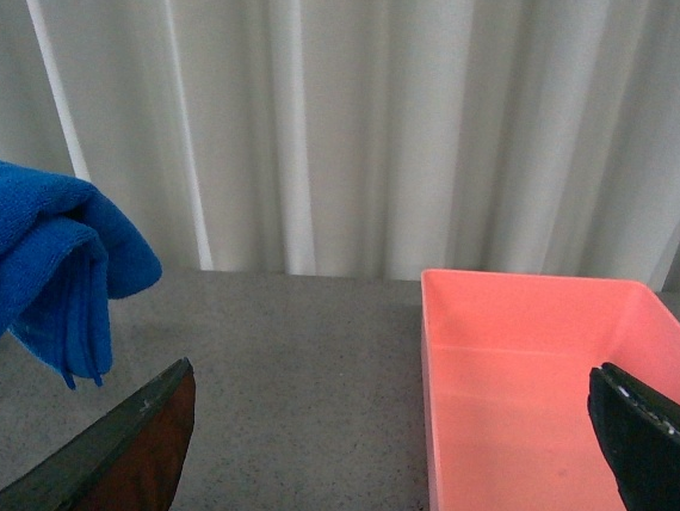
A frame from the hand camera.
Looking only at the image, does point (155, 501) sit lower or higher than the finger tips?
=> Lower.
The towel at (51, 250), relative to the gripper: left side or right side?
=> Left.
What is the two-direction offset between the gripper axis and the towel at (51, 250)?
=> 172 millimeters to the left; 53 millimeters down.
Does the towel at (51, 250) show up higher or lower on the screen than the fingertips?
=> Higher.
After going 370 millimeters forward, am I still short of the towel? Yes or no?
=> No.
